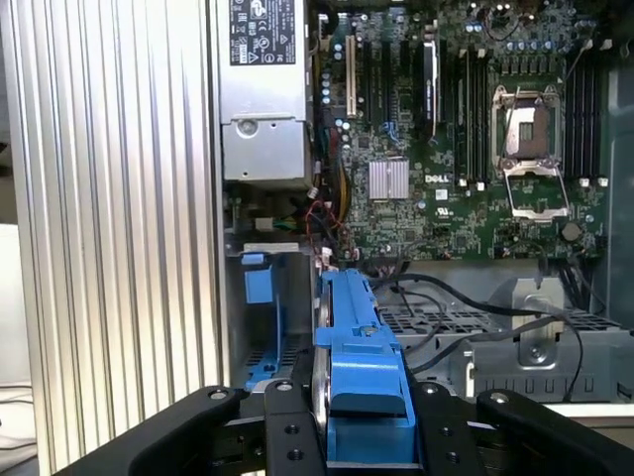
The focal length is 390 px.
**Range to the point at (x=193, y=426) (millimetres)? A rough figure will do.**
~93 mm

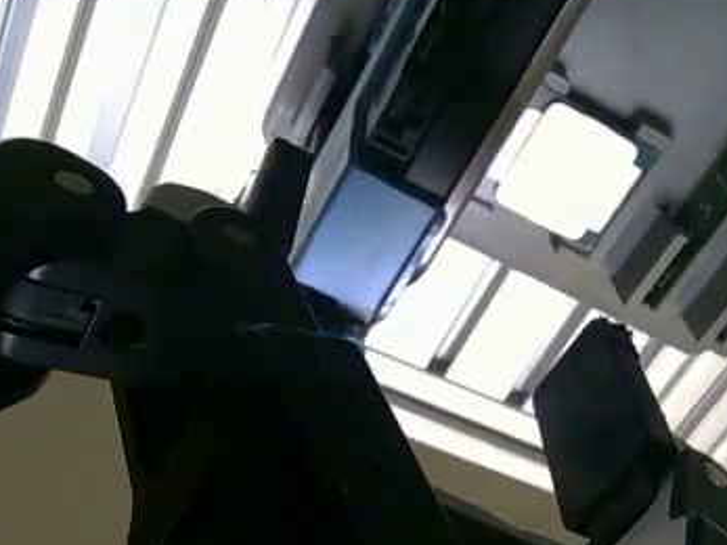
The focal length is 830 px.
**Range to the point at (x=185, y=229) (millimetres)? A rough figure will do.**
~112 mm

